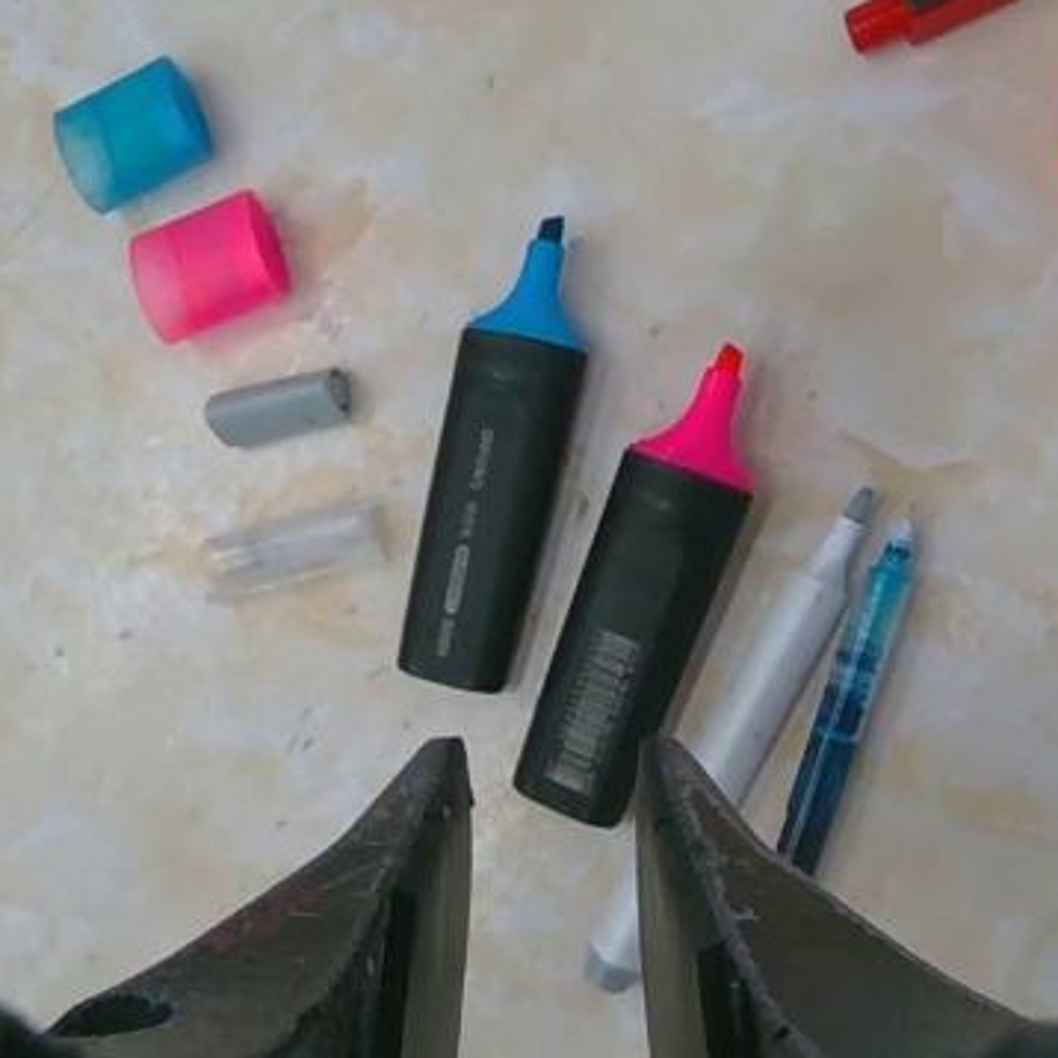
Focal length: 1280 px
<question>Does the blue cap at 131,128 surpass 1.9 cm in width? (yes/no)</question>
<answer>yes</answer>
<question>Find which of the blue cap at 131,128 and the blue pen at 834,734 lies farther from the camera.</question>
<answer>the blue cap</answer>
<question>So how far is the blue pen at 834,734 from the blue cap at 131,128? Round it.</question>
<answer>0.21 m</answer>
